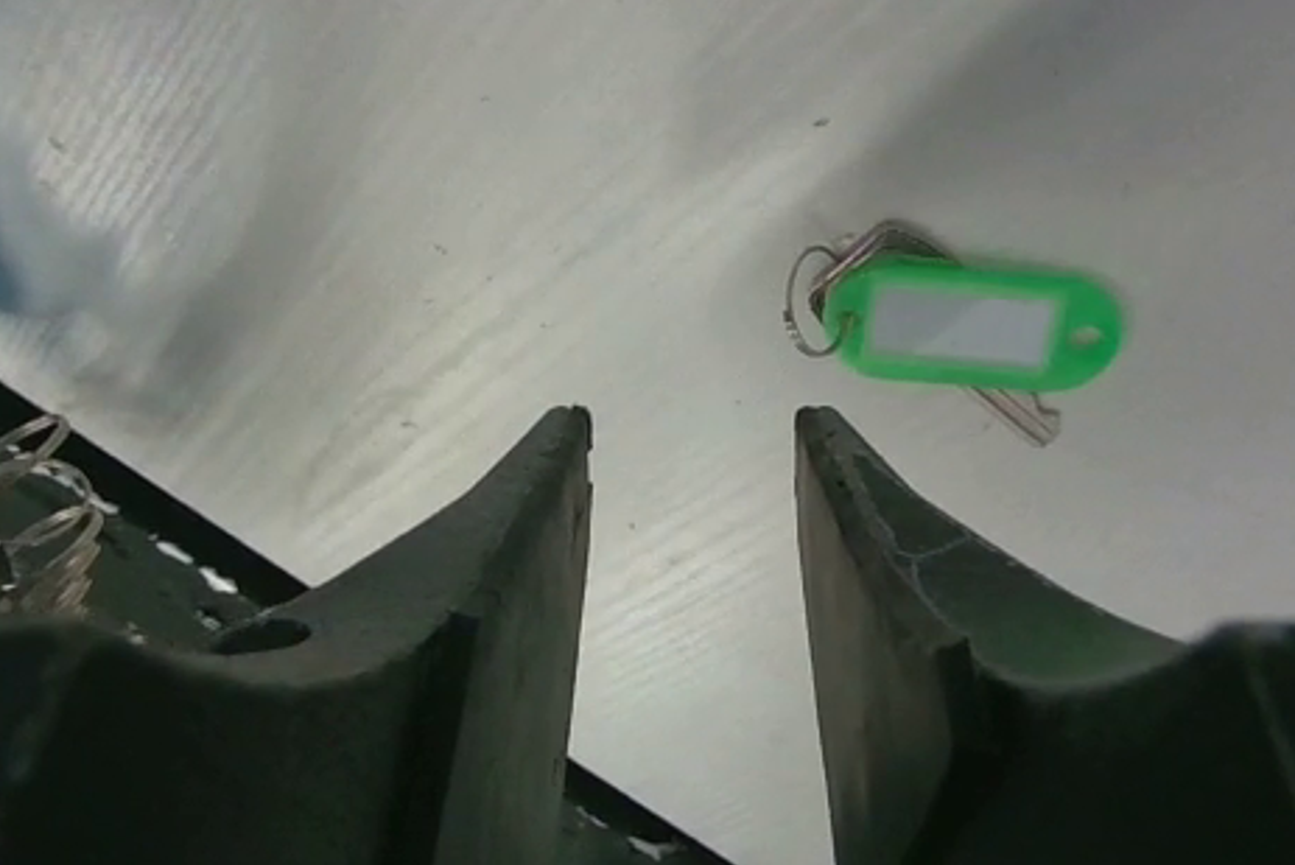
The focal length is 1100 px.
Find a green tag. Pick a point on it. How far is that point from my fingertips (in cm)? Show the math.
Where the fingertips would meet: pixel (693, 427), depth ~ 14.9 cm
Green tag: pixel (927, 320), depth ~ 18.5 cm
Ahead = object depth - fingertip depth = 18.5 - 14.9 = 3.6 cm
Right of the fingertips ~ 3.9 cm
Down from the fingertips ~ -1.4 cm
Straight-line distance = sqrt(ahead**2 + right**2 + down**2) = sqrt(3.6**2 + 3.9**2 + (-1.4)**2) = 5.5 cm
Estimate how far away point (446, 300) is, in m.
0.20
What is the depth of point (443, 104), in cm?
17.7
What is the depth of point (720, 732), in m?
0.26
